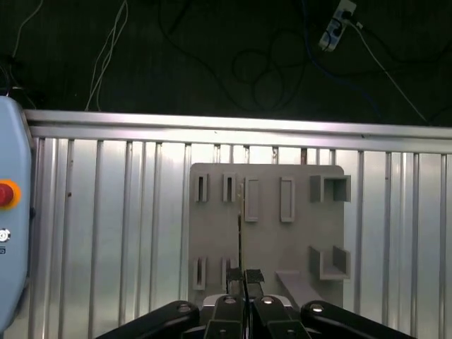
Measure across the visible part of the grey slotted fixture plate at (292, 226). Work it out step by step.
Actual span ~ 20.6 cm
Edges: (189, 233), (343, 235)
Apparent span = sqrt((343 - 189)**2 + (235 - 233)**2) = 154 px
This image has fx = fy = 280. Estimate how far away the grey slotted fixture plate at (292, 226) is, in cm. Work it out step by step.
Distance = focal length * actual span / apparent span = 280 * 20.6 / 154 = 37.5 cm
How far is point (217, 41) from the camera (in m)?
1.231
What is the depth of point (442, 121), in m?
1.251
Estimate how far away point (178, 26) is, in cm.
123.0
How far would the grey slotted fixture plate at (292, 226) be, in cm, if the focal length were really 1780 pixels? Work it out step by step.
Distance = focal length * actual span / apparent span = 1780 * 20.6 / 154 = 238.1 cm
